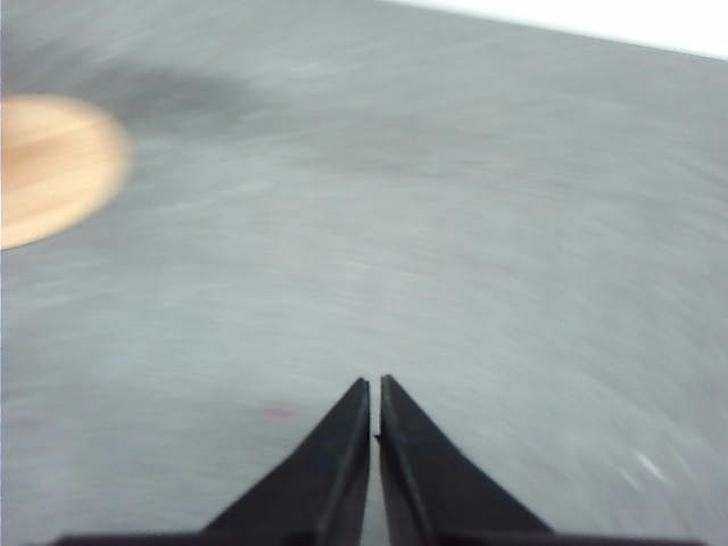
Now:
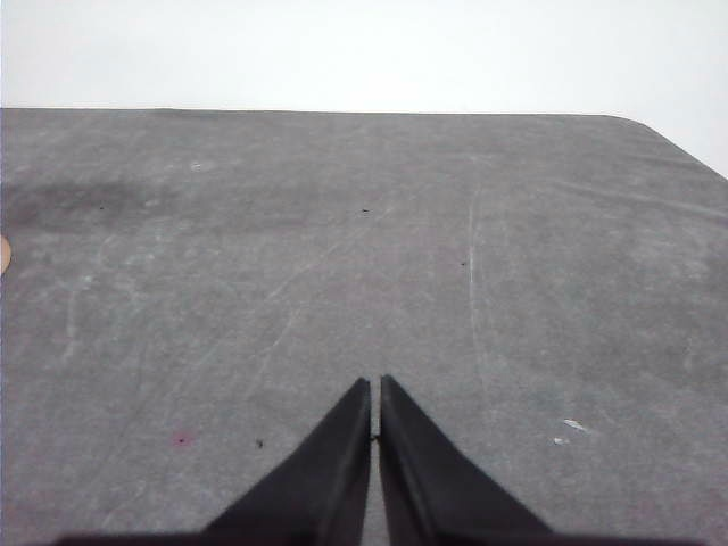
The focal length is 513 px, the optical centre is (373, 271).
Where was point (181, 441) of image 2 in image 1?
[280, 414]
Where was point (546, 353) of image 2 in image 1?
[635, 379]
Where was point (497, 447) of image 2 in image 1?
[573, 478]
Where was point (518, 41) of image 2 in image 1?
out of view
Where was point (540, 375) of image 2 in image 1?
[626, 405]
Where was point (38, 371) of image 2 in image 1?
[147, 311]
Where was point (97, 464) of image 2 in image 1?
[205, 425]
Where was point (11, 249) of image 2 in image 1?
[111, 156]
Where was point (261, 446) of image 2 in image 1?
hidden
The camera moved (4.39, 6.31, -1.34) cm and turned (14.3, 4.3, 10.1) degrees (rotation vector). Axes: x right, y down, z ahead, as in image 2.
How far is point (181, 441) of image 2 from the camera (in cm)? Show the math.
Match in image 1: (280, 414)
Lens distortion: small
Without the rotation = (280, 414) rotated by (-14.3, -4.3, -10.1) degrees = (269, 589)
Disparity in y = 589 − 441 = 148 px
Pixels from centre = 589 − 271 = 318 px
Depth = (focal length × move down − pixels from centre × move ahead) ÷ disparity = (513 × 6.31 − 318 × (-1.34)) ÷ 148 = (3237.03 − (-426.12)) ÷ 148 = 3663.15 ÷ 148 = 24.8 cm
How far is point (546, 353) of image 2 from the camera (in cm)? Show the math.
Match in image 1: (635, 379)
Lens distortion: small
Without the rotation = (635, 379) rotated by (-14.3, -4.3, -10.1) degrees = (632, 467)
Disparity in y = 467 − 353 = 114 px
Pixels from centre = 467 − 271 = 196 px
Depth = (focal length × move down − pixels from centre × move ahead) ÷ disparity = (513 × 6.31 − 196 × (-1.34)) ÷ 114 = (3237.03 − (-262.64)) ÷ 114 = 3499.67 ÷ 114 = 30.7 cm
